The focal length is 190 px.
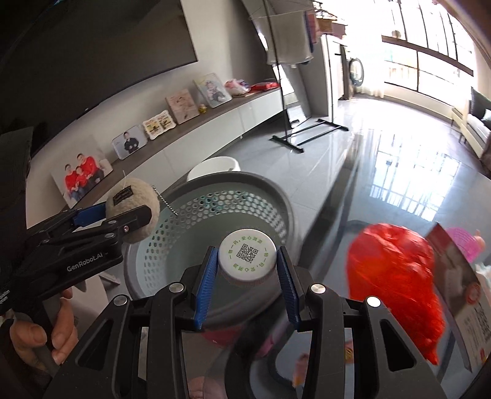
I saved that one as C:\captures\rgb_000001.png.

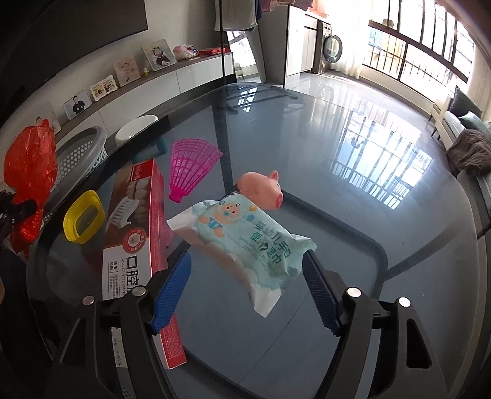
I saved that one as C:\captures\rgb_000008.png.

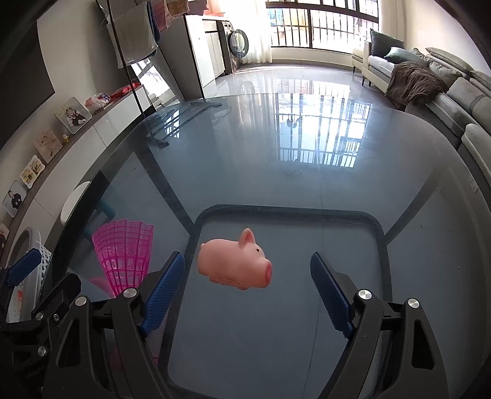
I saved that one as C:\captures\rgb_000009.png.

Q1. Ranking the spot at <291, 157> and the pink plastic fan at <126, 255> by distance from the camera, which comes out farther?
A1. The spot at <291, 157>

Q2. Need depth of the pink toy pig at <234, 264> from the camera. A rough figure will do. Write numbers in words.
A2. One hundred two millimetres

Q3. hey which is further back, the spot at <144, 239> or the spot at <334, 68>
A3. The spot at <334, 68>

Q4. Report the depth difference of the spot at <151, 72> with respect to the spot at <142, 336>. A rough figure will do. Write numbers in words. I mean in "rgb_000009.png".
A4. One thousand ninety-four millimetres

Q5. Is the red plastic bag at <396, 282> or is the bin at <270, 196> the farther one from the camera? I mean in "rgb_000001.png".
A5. The bin

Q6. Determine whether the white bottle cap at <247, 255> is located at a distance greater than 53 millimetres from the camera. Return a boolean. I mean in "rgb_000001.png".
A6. True

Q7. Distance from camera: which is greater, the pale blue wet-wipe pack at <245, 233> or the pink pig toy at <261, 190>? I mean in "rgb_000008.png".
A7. The pink pig toy

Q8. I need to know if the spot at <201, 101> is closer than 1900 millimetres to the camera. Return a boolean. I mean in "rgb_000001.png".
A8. True

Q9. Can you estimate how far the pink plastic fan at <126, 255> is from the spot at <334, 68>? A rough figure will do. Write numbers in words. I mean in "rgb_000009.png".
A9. Three thousand three hundred thirteen millimetres

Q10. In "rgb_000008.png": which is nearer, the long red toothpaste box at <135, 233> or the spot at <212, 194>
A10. The long red toothpaste box at <135, 233>

